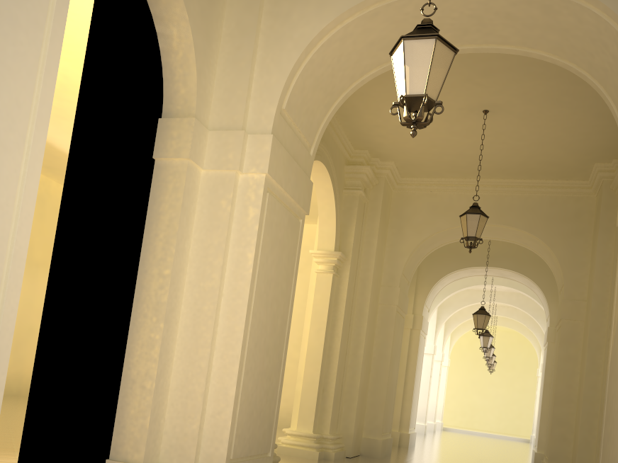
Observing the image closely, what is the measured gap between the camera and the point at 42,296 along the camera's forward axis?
1903cm

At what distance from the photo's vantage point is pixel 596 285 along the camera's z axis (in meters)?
12.4

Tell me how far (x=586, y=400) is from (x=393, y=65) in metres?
9.60

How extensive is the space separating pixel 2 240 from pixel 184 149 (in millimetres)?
3383

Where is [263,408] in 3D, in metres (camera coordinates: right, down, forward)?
(-0.52, 2.02, 6.89)

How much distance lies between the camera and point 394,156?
13.9 metres

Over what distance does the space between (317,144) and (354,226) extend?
5441 millimetres

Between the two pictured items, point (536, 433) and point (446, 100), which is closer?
point (446, 100)

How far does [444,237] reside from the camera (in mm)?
15347

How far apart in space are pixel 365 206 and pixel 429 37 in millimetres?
9562

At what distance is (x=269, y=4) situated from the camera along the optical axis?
7.27m

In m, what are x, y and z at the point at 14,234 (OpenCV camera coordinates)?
(-1.61, 0.02, 3.42)

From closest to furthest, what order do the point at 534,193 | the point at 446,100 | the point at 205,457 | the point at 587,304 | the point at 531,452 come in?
the point at 205,457
the point at 446,100
the point at 587,304
the point at 534,193
the point at 531,452

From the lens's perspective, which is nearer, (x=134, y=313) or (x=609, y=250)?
(x=134, y=313)

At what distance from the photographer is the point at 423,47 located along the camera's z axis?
4.63 metres

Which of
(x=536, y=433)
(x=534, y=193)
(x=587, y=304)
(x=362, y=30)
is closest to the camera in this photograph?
(x=362, y=30)

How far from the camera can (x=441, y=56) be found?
184 inches

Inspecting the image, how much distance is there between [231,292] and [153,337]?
0.92 meters

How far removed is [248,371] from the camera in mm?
6458

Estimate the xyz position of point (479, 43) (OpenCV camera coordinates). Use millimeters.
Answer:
(1979, -2149, 7716)

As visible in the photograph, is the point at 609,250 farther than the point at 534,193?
No

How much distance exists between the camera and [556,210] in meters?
14.1

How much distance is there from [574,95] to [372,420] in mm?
7830
